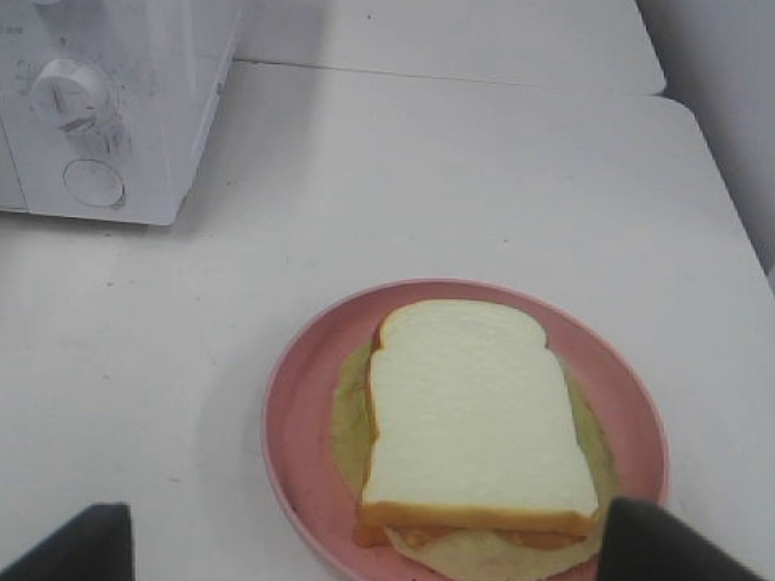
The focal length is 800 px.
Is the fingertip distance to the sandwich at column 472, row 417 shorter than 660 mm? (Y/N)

Y.

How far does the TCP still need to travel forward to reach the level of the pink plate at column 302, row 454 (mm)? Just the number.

278

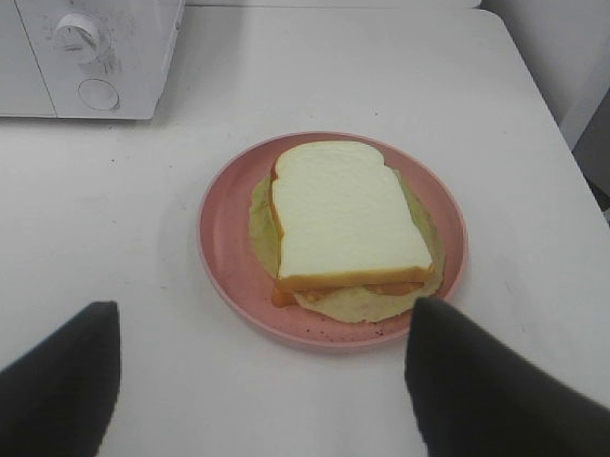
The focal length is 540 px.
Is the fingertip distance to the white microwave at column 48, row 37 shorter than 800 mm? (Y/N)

Y.

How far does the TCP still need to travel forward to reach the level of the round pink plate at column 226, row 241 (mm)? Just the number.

297

